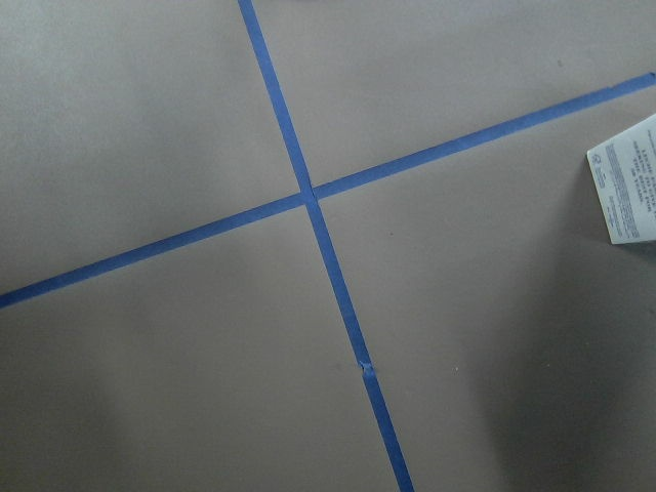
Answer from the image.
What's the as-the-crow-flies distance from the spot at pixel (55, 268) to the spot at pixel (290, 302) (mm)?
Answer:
184 mm
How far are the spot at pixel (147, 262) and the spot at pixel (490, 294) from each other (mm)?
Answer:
257 mm
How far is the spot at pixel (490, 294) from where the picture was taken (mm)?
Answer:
347 mm
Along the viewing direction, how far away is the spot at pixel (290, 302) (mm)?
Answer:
355 mm
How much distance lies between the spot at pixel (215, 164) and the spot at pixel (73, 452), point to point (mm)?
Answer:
245 mm
